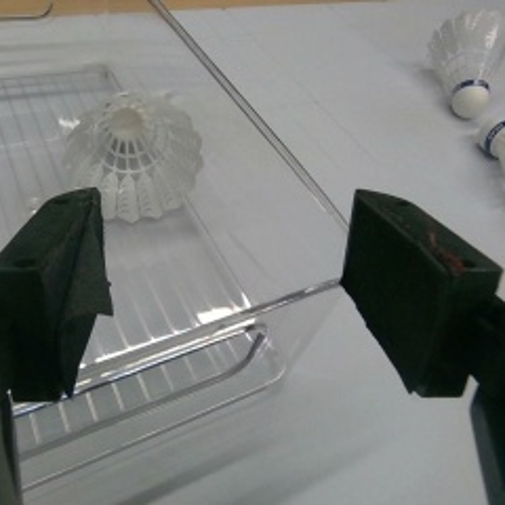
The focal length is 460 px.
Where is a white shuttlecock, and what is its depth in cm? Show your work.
Position in the image: (472, 41)
Endpoints: (430, 44), (495, 70)
Size in pixels = √((495 − 430)² + (70 − 44)²) = 70 px
Real size ≈ 5.6 cm
Distance = focal length × real size / size in pixels = 460 × 5.6 / 70 = 36.8 cm
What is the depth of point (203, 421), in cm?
17.3
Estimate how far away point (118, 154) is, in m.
0.24
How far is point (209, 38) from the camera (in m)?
0.38
